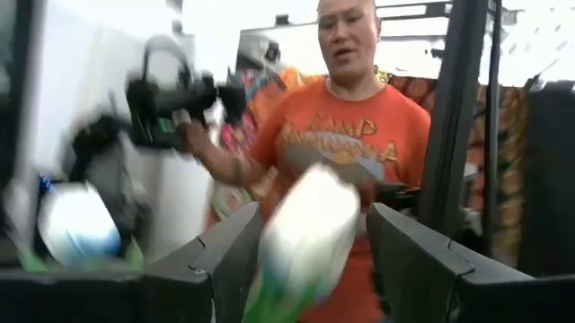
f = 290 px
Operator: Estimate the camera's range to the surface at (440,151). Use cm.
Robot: 17.5
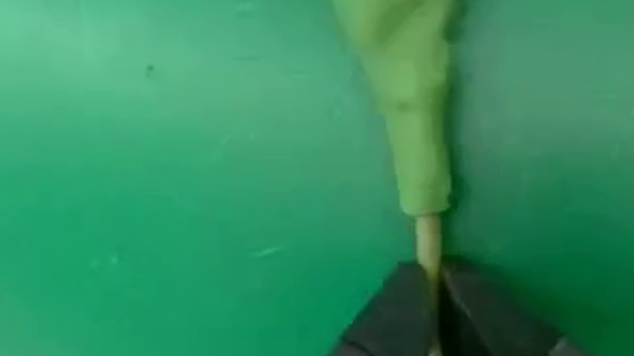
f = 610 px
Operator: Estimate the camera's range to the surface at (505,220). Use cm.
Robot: 9.9
